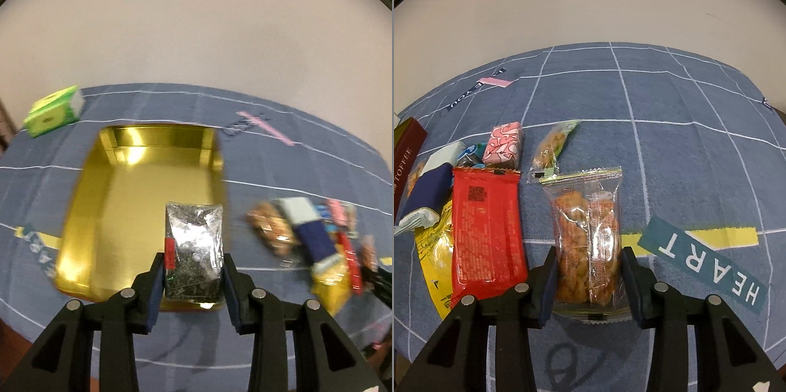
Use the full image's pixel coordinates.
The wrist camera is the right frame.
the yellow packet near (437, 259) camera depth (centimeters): 9.8
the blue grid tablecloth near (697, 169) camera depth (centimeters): 15.3
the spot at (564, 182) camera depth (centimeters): 12.5
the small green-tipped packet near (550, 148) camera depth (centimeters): 15.6
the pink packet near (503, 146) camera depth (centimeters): 15.1
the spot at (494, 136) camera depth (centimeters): 15.8
